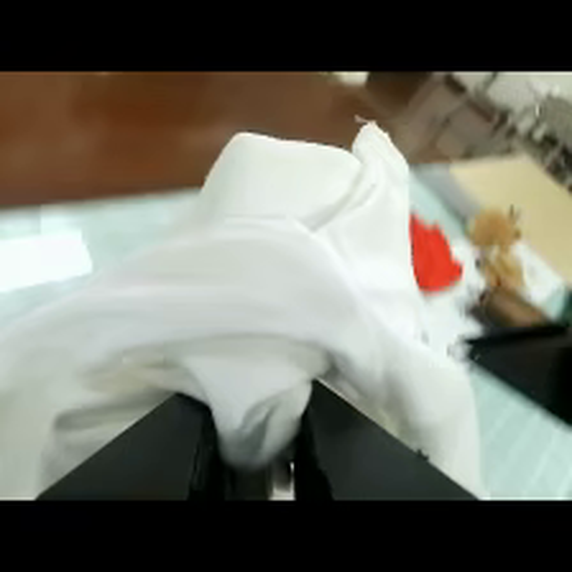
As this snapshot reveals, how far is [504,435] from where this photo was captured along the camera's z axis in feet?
3.434
